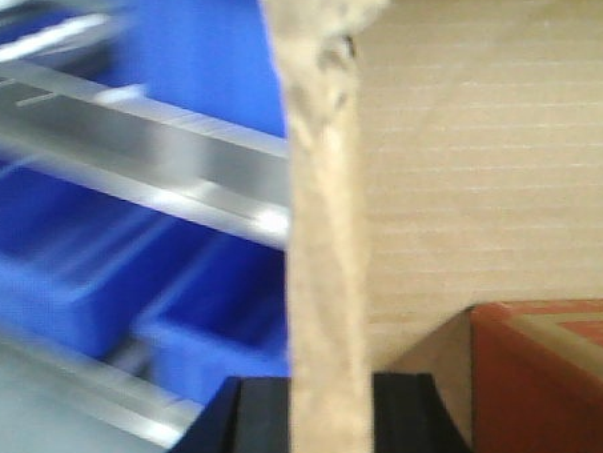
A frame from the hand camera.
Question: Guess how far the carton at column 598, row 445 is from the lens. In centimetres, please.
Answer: 15.8 cm.

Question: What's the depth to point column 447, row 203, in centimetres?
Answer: 25.9 cm.

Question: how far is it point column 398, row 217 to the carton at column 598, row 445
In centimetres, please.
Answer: 12.0 cm.

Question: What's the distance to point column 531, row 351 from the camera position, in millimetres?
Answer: 201 mm.

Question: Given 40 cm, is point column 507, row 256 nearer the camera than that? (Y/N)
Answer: Y.

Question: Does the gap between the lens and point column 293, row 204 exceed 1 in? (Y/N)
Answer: Y.

